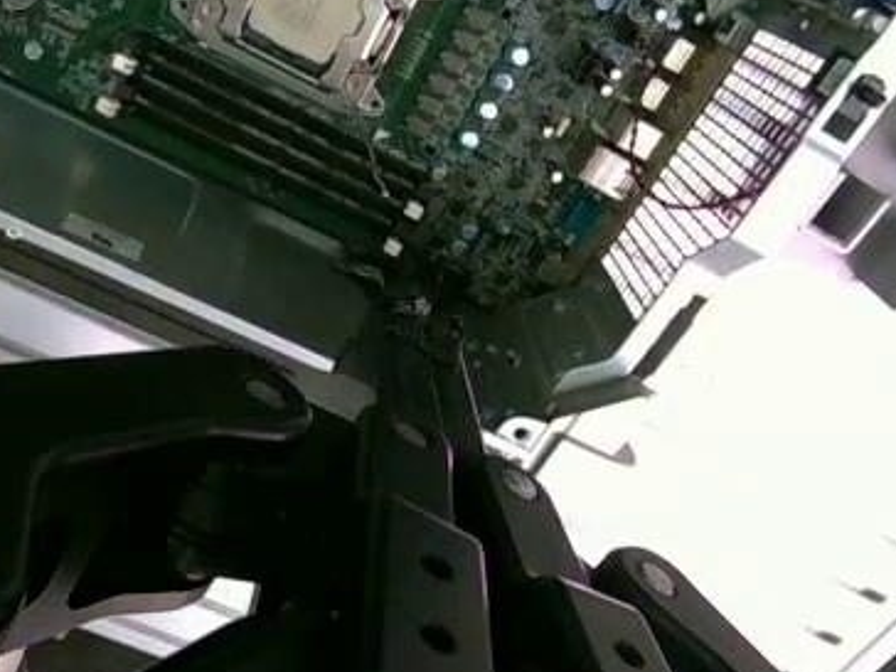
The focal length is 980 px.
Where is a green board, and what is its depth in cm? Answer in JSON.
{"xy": [468, 161], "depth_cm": 44.8}
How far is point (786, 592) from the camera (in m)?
0.607
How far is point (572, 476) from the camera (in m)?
0.358
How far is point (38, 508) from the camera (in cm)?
8.8
